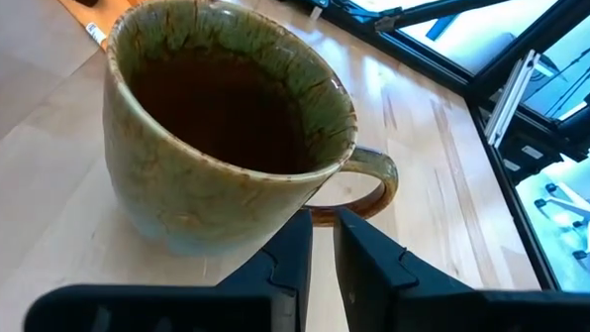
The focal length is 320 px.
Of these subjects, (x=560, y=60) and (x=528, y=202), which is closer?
(x=528, y=202)

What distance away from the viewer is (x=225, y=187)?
0.093m

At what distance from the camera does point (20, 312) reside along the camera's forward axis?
0.140 m

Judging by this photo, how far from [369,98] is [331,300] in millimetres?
265

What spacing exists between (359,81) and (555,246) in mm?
2410

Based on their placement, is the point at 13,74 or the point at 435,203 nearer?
the point at 13,74

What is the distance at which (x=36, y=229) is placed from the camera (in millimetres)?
160

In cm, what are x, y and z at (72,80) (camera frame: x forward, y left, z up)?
(22.1, 15.6, 6.0)

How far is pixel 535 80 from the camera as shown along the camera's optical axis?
311.3 centimetres

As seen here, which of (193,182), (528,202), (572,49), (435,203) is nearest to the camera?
(193,182)

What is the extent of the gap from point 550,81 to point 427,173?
11.735 ft

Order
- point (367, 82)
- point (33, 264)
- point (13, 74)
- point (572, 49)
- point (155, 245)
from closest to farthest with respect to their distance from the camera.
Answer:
point (33, 264), point (155, 245), point (13, 74), point (367, 82), point (572, 49)

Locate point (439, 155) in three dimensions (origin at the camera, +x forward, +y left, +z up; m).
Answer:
(0.399, -0.179, 0.014)

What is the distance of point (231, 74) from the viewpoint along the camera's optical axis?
158mm

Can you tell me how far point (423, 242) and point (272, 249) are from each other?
0.254 meters

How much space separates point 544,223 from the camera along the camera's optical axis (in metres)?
2.212

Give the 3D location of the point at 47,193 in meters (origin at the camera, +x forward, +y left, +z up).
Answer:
(0.172, 0.136, -0.015)

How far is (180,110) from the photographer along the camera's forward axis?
158mm

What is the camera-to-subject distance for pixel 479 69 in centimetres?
55.1

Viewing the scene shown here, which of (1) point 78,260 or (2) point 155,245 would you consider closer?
(1) point 78,260

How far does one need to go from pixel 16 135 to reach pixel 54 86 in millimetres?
46

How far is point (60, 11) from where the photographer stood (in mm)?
253

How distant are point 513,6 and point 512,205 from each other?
1.012 feet
